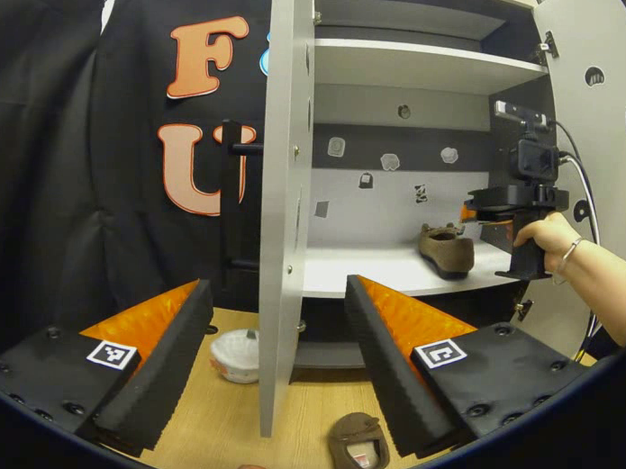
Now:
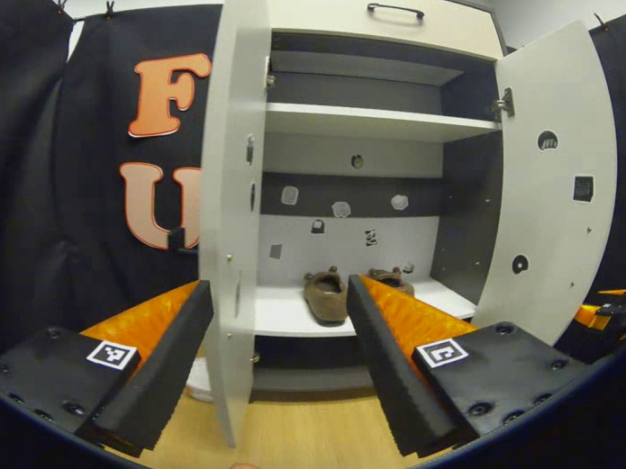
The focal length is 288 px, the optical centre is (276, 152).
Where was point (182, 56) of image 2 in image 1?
[218, 19]
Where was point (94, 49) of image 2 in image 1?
[128, 20]
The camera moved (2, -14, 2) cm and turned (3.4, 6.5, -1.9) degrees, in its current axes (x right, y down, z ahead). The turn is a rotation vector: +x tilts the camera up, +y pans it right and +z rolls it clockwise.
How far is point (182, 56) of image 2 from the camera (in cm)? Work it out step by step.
Match in image 1: (218, 19)
Lens distortion: too large to triangulate
Estimated depth ≈ 90.5 cm
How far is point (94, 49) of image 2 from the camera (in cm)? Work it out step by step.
Match in image 1: (128, 20)
Lens distortion: too large to triangulate
Estimated depth ≈ 91.7 cm
